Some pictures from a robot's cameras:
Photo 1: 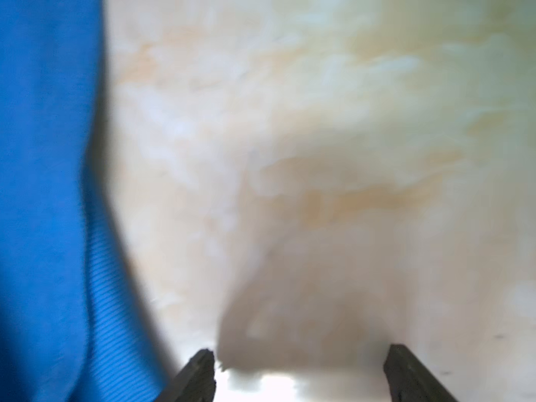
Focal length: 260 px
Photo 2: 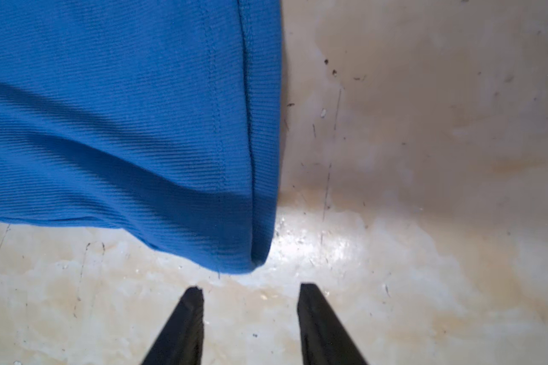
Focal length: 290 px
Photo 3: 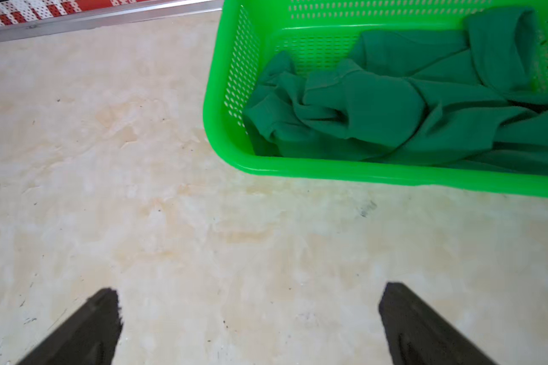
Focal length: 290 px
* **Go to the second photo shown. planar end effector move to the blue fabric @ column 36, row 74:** left: 4.2 inches; up: 2.1 inches
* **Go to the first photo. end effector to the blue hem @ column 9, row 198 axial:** 1.2 inches
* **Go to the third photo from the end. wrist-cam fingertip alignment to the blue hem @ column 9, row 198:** left: 4.3 inches; up: 2.0 inches
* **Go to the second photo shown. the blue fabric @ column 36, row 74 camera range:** 5.7 inches
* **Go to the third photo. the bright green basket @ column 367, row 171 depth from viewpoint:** 9.1 inches
